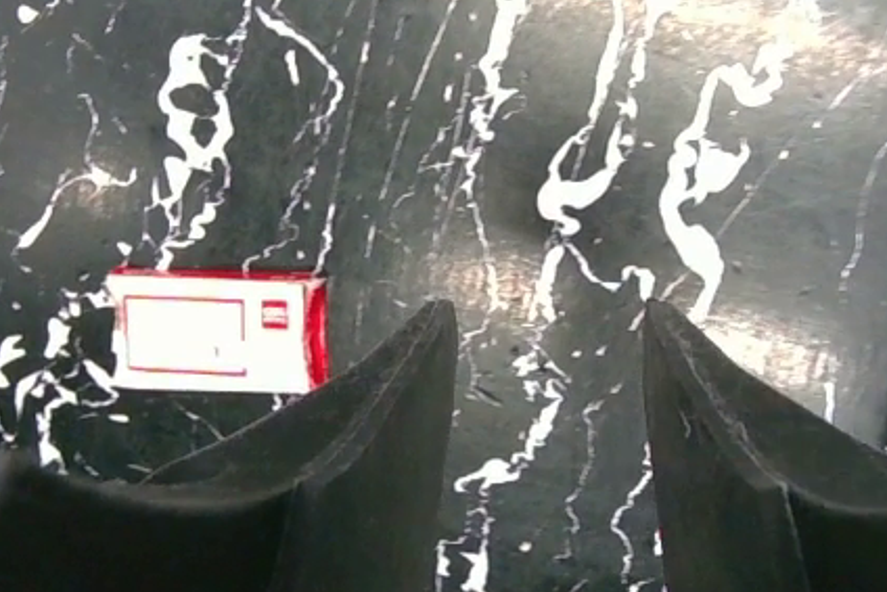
Quick question, how long is the small red-bordered box at column 199, row 331 in centimetres?

6.9 cm

Quick check: width of the small red-bordered box at column 199, row 331 in centimetres?

4.0 cm

Say the depth of the small red-bordered box at column 199, row 331. Use centimetres.

27.2 cm

